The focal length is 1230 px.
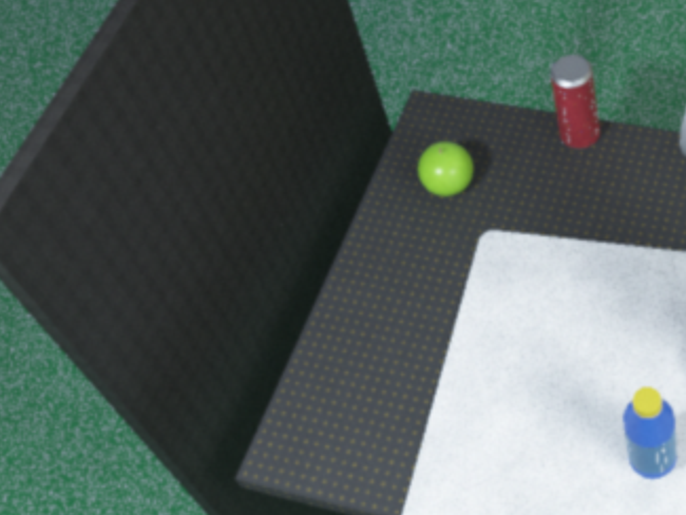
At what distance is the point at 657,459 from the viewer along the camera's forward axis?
128.2cm

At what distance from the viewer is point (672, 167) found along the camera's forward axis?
1.544m

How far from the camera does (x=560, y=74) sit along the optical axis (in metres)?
1.499

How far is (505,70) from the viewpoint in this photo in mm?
2841

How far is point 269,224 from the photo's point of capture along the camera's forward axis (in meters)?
1.551

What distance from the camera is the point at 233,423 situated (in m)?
1.570
